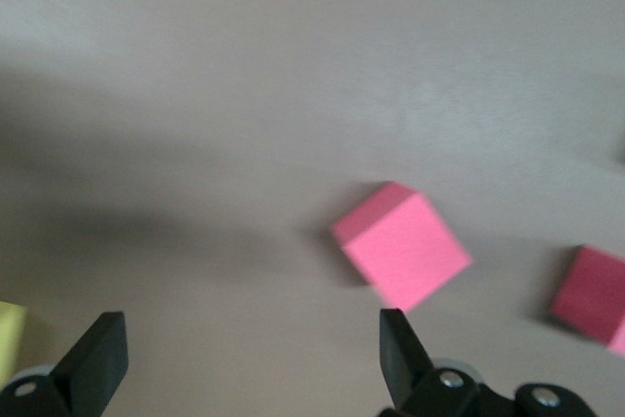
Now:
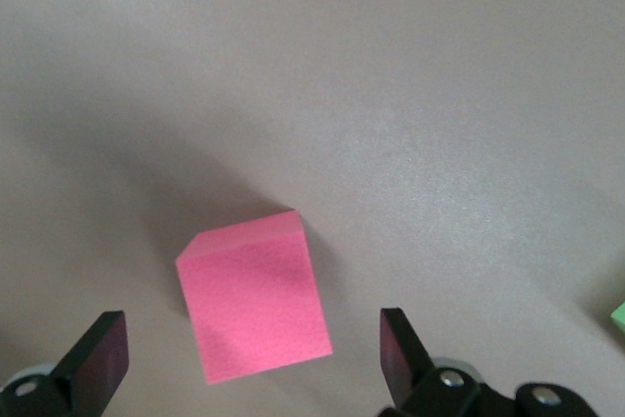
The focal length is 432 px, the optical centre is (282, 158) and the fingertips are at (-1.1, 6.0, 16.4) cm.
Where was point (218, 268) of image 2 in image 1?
[377, 239]
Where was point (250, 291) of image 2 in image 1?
[400, 246]
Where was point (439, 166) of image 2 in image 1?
[478, 107]
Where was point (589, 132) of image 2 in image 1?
[573, 36]
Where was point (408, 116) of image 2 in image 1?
[442, 81]
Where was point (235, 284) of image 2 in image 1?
[389, 245]
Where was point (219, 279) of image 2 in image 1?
[379, 246]
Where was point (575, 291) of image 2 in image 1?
[610, 152]
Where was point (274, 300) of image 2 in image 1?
[417, 246]
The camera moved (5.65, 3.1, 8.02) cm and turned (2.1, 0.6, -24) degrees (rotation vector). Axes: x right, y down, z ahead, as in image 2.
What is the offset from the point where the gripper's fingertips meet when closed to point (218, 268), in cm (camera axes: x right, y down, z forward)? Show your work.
In image 1: (377, 239)
Lens distortion: small
Corrected for the turn = (377, 239) rotated by (-2.1, -0.6, 24) degrees = (329, 286)
Disparity in x = 329 - 218 = 111 px
Pixels from centre = 329 - 282 = 47 px
Depth = (focal length × move right - pixels from centre × move ahead) / disparity = (432 × 5.65 - 47 × 8.02) / 111 = (2440.8 - 376.94) / 111 = 2063.86 / 111 = 18.6 cm
Right of the camera = (x - centre x) × depth / focal length = (218 - 282) × 18.6 / 432 = -2.8 cm
Down from the camera = (y - centre y) × depth / focal length = (268 - 158) × 18.6 / 432 = 4.7 cm
Offset = (right, down, depth) - fingertips = (-2.8, 4.7, 18.6) - (-1.1, 6.0, 16.4) = (-1.7, -1.3, 2.2) cm
Would the fingertips close on that exact spot? no
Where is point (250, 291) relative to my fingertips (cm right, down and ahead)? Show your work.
In image 1: (400, 246)
Lens distortion: small
Corrected for the turn = (400, 246) rotated by (-2.1, -0.6, 24) degrees = (347, 302)
Disparity in x = 347 - 250 = 97 px
Pixels from centre = 347 - 282 = 65 px
Depth = (focal length × move right - pixels from centre × move ahead) / disparity = (432 × 5.65 - 65 × 8.02) / 97 = (2440.8 - 521.3) / 97 = 1919.5 / 97 = 19.8 cm
Right of the camera = (x - centre x) × depth / focal length = (250 - 282) × 19.8 / 432 = -1.5 cm
Down from the camera = (y - centre y) × depth / focal length = (291 - 158) × 19.8 / 432 = 6.1 cm
Offset = (right, down, depth) - fingertips = (-1.5, 6.1, 19.8) - (-1.1, 6.0, 16.4) = (-0.4, 0.1, 3.4) cm
Would the fingertips close on that exact spot? no
